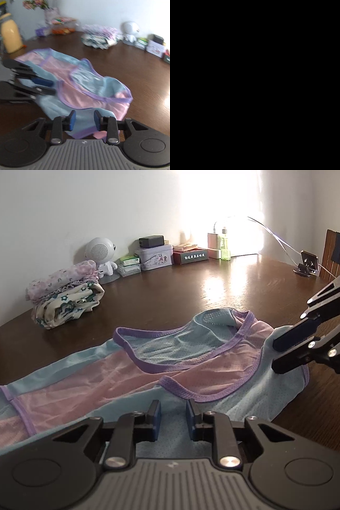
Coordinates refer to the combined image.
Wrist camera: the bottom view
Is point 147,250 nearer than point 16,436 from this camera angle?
No

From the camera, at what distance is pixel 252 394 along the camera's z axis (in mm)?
162

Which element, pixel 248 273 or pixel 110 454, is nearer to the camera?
pixel 110 454

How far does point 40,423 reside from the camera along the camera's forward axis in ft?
0.532

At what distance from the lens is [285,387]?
0.535 ft

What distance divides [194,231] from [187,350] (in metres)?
0.565

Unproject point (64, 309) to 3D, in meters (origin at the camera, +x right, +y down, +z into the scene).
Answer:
(-0.201, -0.063, 0.330)

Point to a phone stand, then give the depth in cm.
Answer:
(307,264), 47.4 cm

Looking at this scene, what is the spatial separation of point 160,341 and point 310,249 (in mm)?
1334

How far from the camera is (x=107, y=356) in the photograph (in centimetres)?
23.3

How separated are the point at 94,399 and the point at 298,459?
0.605 ft

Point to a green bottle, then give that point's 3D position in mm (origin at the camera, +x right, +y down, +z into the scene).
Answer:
(225, 246), at (174, -305, 558)

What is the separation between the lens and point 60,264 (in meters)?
0.485

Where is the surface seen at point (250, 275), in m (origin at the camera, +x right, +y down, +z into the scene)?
(0.204, -0.167, 0.446)

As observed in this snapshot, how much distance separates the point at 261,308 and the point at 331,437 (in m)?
0.239

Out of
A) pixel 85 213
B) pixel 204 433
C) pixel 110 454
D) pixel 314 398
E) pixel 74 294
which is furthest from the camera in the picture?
pixel 85 213

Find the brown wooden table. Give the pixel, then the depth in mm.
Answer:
[173,295], 377 mm

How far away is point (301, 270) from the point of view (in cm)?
46.2

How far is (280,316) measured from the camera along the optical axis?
28.3 cm

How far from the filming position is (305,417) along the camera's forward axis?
0.141 m
